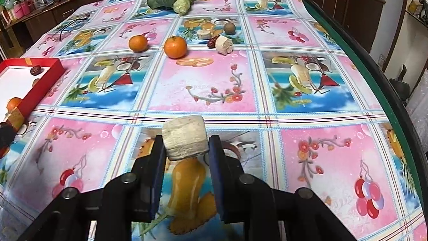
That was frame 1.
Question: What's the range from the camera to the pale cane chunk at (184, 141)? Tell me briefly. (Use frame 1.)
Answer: Around 0.113 meters.

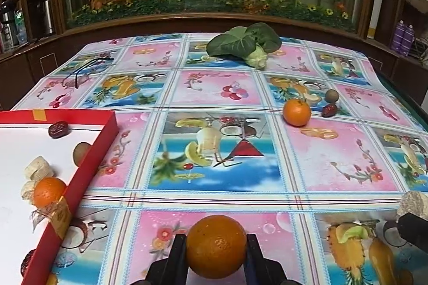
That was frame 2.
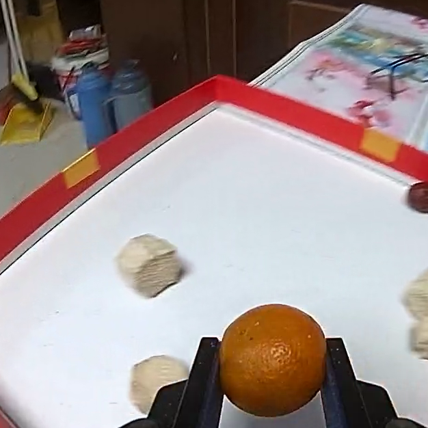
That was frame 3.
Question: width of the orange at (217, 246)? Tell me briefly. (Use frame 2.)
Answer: It measures about 0.027 meters.

